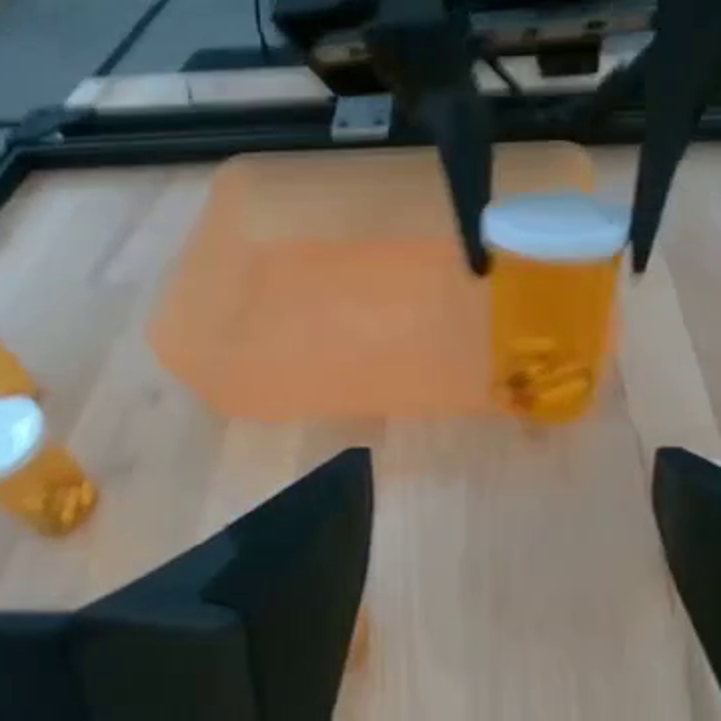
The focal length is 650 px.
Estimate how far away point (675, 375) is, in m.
0.387
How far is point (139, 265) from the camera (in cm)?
47.8
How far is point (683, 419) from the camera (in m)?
0.366
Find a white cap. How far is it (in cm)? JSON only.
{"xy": [547, 227], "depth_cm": 18.6}
